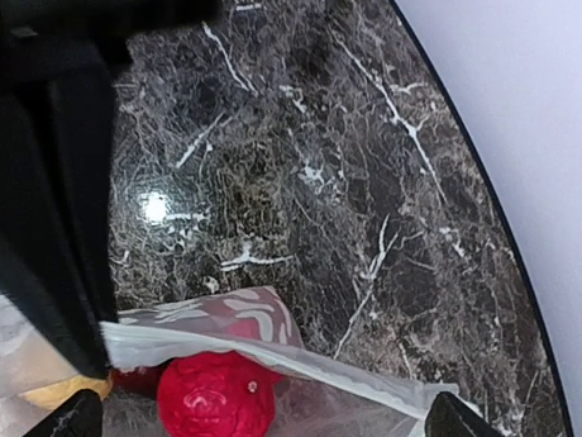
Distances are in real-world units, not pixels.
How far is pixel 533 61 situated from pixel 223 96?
1.260ft

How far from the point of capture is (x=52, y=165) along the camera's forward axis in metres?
0.09

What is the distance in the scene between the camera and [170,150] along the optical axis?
42.4 cm

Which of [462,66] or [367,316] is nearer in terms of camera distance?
[367,316]

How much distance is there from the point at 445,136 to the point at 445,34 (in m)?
0.17

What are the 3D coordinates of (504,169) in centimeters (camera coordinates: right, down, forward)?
(28.9, -6.4, 53.7)

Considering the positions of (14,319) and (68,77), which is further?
(14,319)

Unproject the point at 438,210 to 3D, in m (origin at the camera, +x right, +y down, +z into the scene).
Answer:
(0.174, -0.008, 0.492)

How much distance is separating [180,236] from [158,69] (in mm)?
204

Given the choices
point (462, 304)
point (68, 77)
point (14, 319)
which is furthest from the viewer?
point (462, 304)

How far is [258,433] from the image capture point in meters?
0.23

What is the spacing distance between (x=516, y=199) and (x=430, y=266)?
0.18 metres

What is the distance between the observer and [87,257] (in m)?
0.10

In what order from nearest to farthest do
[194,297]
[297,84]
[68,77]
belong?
[68,77] → [194,297] → [297,84]

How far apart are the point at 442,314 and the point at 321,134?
239mm

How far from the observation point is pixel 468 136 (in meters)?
0.58

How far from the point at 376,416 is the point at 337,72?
40.4cm

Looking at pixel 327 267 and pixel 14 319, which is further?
pixel 327 267

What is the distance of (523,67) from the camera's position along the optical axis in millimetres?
476

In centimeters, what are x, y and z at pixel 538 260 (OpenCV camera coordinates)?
(32.2, 5.7, 50.2)

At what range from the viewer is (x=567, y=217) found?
45.4 centimetres

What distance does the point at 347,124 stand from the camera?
50.2 centimetres

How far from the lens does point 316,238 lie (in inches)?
17.02
